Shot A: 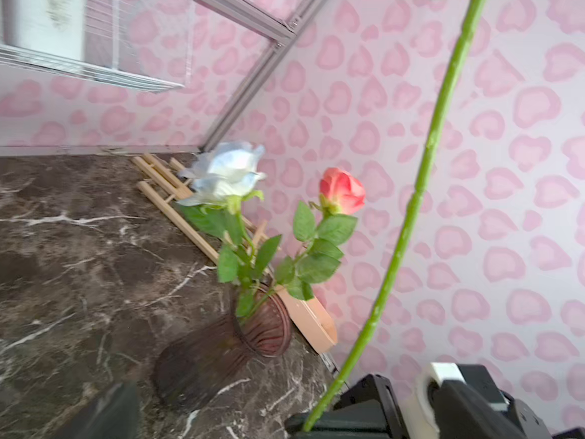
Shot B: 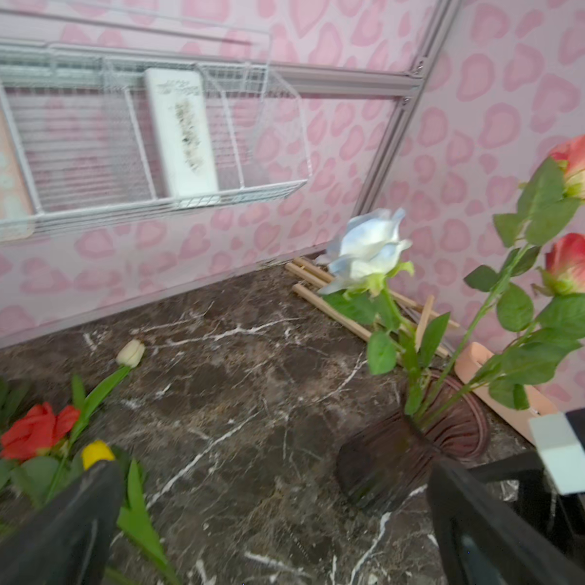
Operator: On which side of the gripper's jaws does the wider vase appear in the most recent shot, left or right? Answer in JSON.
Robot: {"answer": "right"}
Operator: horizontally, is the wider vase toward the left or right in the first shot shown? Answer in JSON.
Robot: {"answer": "left"}
